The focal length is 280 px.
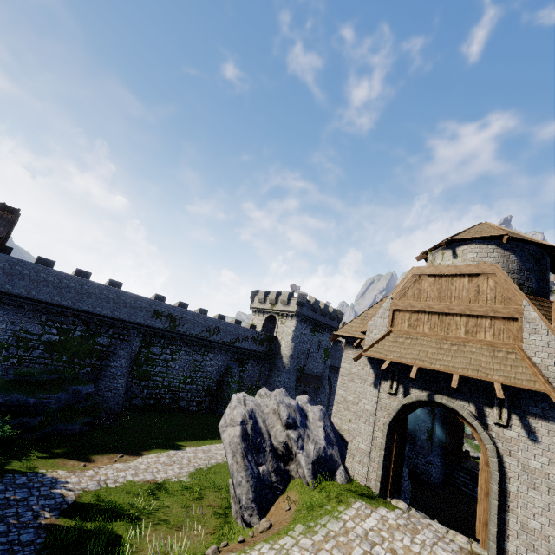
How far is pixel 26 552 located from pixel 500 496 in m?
15.1

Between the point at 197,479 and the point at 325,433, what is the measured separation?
368 inches

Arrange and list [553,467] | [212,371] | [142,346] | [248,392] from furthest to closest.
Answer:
[248,392] → [212,371] → [142,346] → [553,467]

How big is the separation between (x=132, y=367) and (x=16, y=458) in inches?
492

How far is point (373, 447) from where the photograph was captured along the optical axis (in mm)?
11039

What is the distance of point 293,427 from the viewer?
37.9 feet

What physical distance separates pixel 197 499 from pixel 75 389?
40.8 feet

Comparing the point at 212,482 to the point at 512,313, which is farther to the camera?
the point at 212,482

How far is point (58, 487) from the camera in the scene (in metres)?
12.6

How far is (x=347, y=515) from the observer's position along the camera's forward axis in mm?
8812

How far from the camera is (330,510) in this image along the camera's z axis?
9086mm

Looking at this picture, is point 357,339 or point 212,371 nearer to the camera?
point 357,339

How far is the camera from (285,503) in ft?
33.6

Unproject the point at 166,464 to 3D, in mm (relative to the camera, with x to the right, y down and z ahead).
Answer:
(-6848, 11575, 17188)

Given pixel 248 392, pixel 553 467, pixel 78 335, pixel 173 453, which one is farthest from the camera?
pixel 248 392

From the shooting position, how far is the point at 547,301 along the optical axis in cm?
1238

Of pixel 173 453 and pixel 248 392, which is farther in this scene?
pixel 248 392

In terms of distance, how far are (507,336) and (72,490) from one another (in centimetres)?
1923

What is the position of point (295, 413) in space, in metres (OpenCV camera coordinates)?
(0.77, 5.85, 11.96)

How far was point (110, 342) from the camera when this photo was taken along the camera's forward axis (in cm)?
2530

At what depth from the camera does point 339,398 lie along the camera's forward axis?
15.8 m

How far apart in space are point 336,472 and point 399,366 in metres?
4.81

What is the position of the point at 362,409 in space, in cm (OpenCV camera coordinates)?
(358, 561, 1177)
